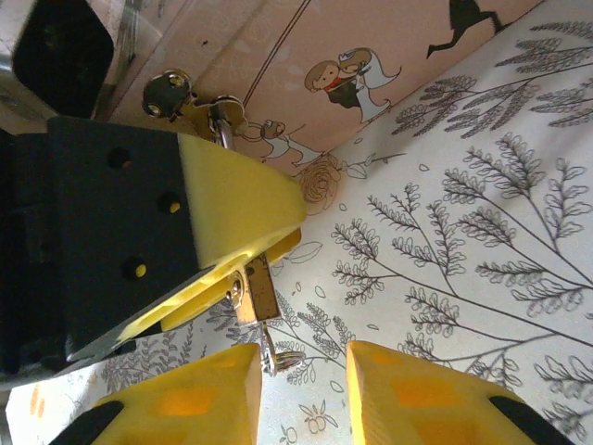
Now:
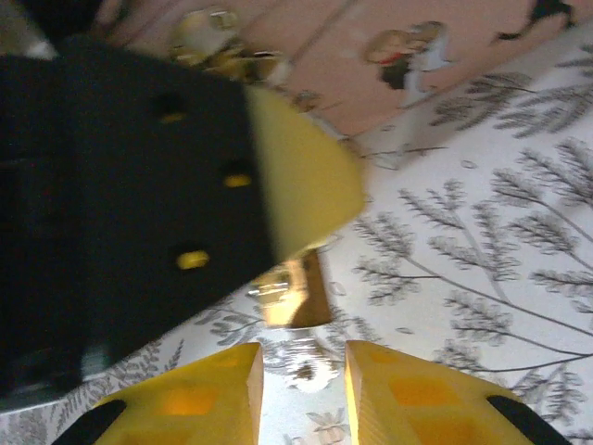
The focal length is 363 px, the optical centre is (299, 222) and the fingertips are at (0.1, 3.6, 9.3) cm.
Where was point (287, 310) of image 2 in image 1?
[246, 309]
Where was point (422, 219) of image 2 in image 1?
[386, 222]
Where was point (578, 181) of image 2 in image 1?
[515, 174]
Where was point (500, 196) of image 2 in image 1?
[450, 194]
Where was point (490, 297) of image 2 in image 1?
[442, 291]
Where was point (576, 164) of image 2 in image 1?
[514, 158]
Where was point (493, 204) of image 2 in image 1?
[444, 203]
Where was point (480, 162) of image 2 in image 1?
[433, 164]
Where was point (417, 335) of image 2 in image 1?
[383, 330]
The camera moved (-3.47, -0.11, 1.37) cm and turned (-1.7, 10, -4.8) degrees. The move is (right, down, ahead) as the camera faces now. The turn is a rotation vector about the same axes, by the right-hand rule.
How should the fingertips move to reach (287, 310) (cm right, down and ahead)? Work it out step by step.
Same point in image 1: (246, 309)
Lens distortion: small
With the camera's turn undone = (246, 309) rotated by (1.7, -10, 4.8) degrees = (172, 294)
Disparity in x = 172 - 287 = -115 px
Pixels from centre = 172 - 299 = -127 px
Depth = (focal length * move right - pixels from centre * move ahead) / disparity = (363 * (-3.47) - (-127) * 1.37) / (-115) = (-1259.61 - (-173.99)) / (-115) = -1085.62 / (-115) = 9.4 cm
Right of the camera = (x - centre x) * depth / focal length = (287 - 299) * 9.4 / 363 = -0.3 cm
Down from the camera = (y - centre y) * depth / focal length = (310 - 222) * 9.4 / 363 = 2.3 cm
Offset = (right, down, depth) - fingertips = (-0.3, 2.3, 9.4) - (0.1, 3.6, 9.3) = (-0.4, -1.3, 0.1) cm
Between the fingers? maybe
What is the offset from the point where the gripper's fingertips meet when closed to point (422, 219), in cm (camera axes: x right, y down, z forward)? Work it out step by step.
Same point in image 1: (386, 222)
Lens distortion: small
With the camera's turn undone = (386, 222) rotated by (1.7, -10, 4.8) degrees = (321, 216)
Disparity in x = 321 - 422 = -101 px
Pixels from centre = 321 - 299 = 22 px
Depth = (focal length * move right - pixels from centre * move ahead) / disparity = (363 * (-3.47) - 22 * 1.37) / (-101) = (-1259.61 - 30.14) / (-101) = -1289.75 / (-101) = 12.8 cm
Right of the camera = (x - centre x) * depth / focal length = (422 - 299) * 12.8 / 363 = 4.3 cm
Down from the camera = (y - centre y) * depth / focal length = (219 - 222) * 12.8 / 363 = -0.1 cm
Offset = (right, down, depth) - fingertips = (4.3, -0.1, 12.8) - (0.1, 3.6, 9.3) = (4.2, -3.7, 3.5) cm
Between the fingers? no
